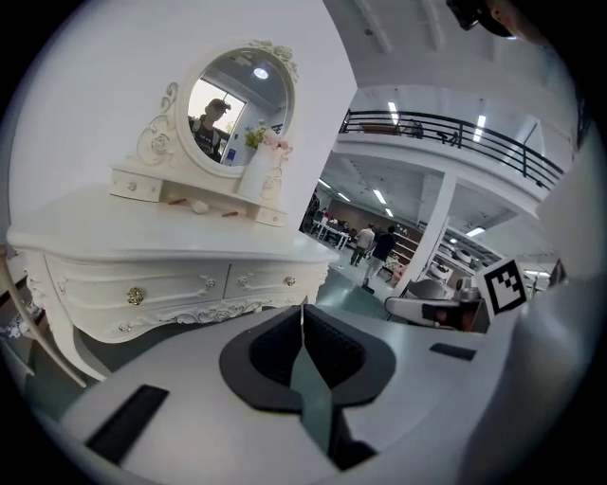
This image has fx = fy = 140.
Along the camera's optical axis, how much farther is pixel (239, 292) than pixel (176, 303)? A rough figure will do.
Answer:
Approximately 0.12 m.
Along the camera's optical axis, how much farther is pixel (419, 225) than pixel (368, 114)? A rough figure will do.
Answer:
Approximately 1.61 m.
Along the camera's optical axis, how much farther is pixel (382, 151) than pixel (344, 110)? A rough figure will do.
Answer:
Approximately 1.35 m.
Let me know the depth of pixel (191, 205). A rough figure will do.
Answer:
Approximately 0.45 m.
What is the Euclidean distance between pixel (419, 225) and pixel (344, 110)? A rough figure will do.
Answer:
Approximately 4.77 m.
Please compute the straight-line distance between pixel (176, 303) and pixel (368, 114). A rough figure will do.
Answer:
Approximately 3.98 m.
